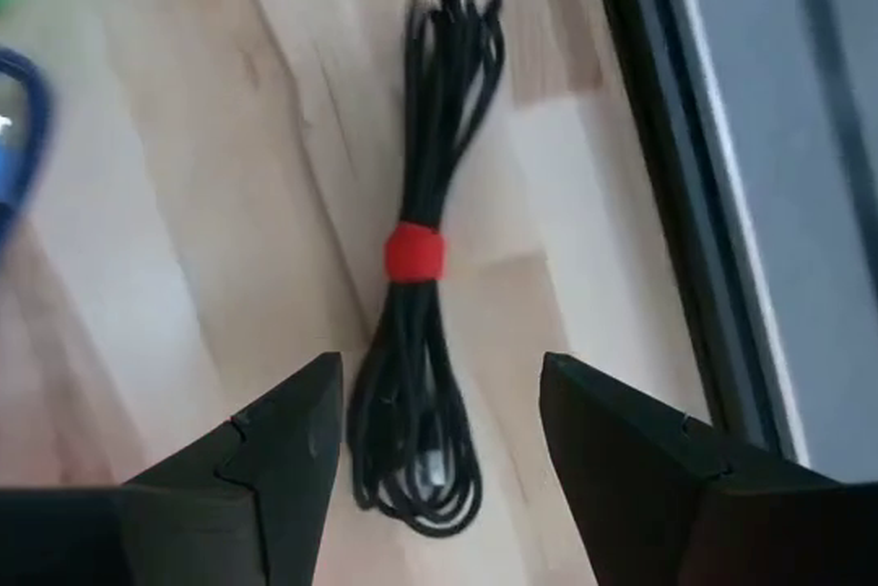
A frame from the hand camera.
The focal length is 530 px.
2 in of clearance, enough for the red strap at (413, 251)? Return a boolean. True
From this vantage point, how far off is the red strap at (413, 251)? Around 17.8 cm.
